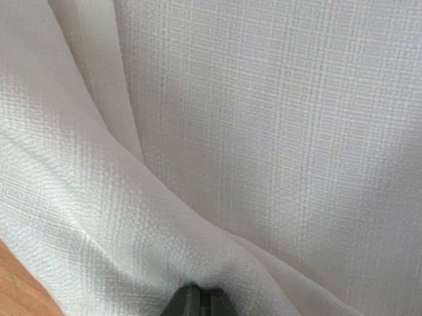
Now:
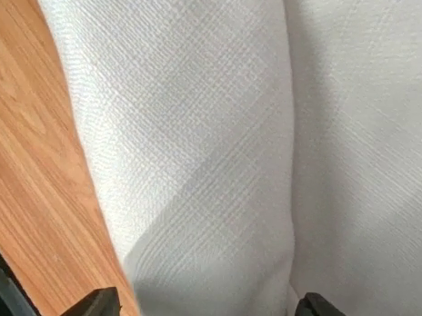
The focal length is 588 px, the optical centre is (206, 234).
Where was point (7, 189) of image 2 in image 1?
out of view
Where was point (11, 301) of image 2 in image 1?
out of view
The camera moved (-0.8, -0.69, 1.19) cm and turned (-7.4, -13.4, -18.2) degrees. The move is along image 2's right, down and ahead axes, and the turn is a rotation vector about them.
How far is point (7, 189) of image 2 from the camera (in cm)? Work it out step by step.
Match in image 1: out of view, so can't triangulate
Depth by eye ≈ 25.4 cm
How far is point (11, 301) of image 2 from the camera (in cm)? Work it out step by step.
Match in image 1: out of view, so can't triangulate
Depth by eye ≈ 30.3 cm
